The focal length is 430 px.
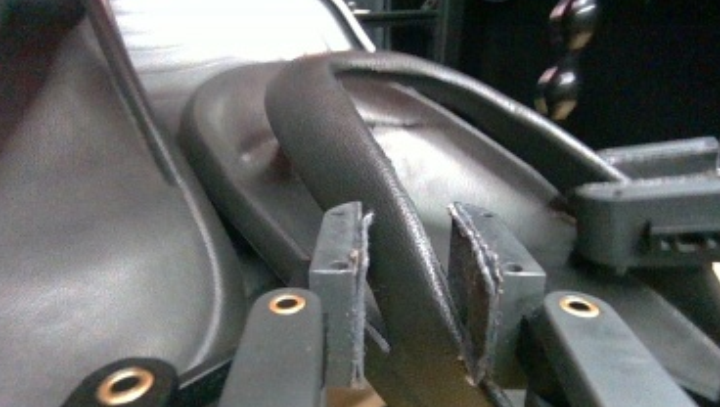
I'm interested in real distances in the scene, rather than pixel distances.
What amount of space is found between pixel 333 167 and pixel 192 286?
6.1 cm

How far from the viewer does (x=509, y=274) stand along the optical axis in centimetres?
7.1

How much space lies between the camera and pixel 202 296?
129 mm

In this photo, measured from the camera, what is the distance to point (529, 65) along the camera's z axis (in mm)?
1414

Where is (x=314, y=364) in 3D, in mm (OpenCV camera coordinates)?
(-6, 21, 55)

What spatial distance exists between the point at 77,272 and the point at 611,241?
0.512ft

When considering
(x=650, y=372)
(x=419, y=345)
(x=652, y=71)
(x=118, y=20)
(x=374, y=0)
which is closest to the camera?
(x=650, y=372)

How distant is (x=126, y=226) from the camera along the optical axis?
135 mm

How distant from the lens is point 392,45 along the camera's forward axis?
1.364 meters

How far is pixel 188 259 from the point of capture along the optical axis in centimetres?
13.4

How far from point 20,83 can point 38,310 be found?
89 mm

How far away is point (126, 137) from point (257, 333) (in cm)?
12.0

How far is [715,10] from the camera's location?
92.4 centimetres

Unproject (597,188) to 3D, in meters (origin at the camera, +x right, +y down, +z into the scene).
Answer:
(0.071, -0.004, 0.126)

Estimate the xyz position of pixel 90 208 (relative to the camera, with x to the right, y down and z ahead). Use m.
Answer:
(-0.085, 0.002, 0.135)

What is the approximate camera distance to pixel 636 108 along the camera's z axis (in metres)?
1.108

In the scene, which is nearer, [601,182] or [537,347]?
[537,347]

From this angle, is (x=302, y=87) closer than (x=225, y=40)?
Yes

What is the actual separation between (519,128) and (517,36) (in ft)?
4.800

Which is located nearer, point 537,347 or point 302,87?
point 537,347

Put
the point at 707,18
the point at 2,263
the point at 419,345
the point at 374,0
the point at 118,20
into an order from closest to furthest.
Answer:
1. the point at 419,345
2. the point at 2,263
3. the point at 118,20
4. the point at 707,18
5. the point at 374,0

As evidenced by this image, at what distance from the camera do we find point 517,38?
1.415 meters

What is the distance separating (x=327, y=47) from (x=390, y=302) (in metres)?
0.230
